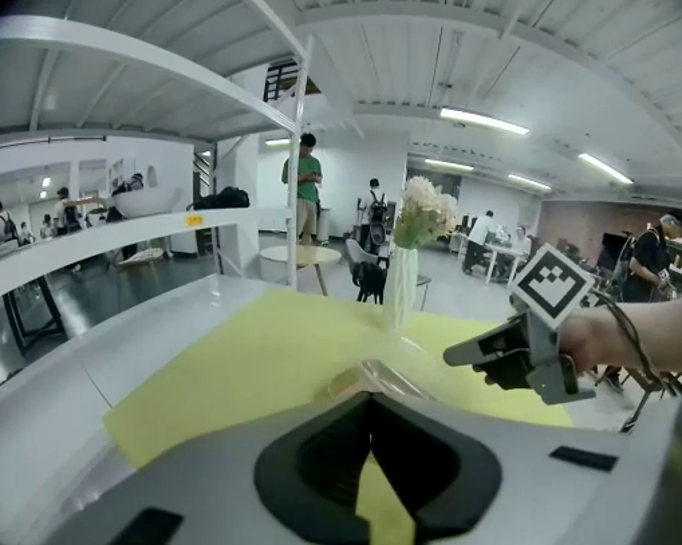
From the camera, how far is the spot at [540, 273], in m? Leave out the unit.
0.150
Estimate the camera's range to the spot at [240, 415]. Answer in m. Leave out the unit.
0.255
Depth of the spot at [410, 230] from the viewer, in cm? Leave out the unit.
40.2
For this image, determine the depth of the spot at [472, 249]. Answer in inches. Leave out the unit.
143.2
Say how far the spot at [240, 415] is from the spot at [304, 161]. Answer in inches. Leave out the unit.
104.3
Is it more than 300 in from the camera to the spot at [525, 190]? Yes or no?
no
